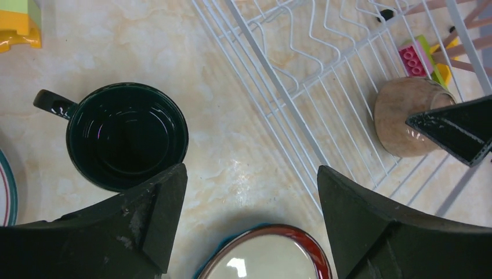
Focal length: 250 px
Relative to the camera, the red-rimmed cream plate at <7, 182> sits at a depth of 0.215 m.
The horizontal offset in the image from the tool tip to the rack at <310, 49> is 0.090 m right.
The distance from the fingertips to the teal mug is 0.179 m.
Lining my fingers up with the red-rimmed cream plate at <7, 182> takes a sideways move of 0.210 m left.
